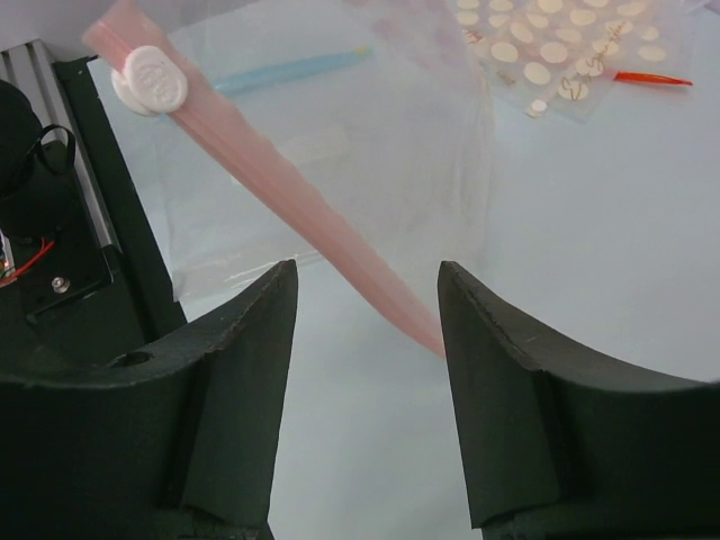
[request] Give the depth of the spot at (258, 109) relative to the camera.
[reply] 553 mm
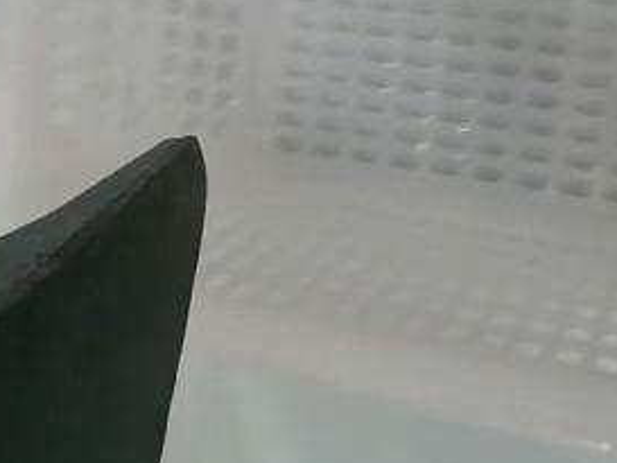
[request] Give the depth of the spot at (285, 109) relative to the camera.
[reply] 345 mm
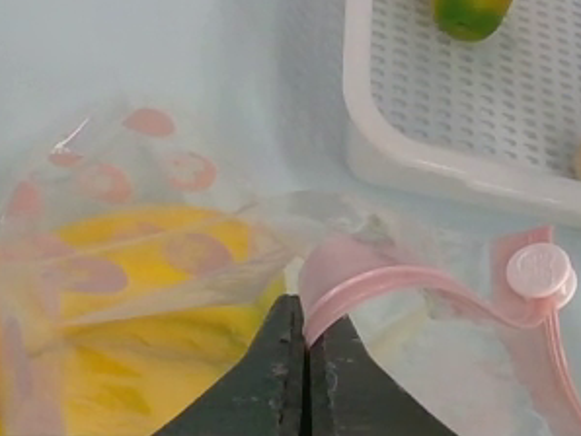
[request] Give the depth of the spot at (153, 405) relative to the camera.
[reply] 297 mm
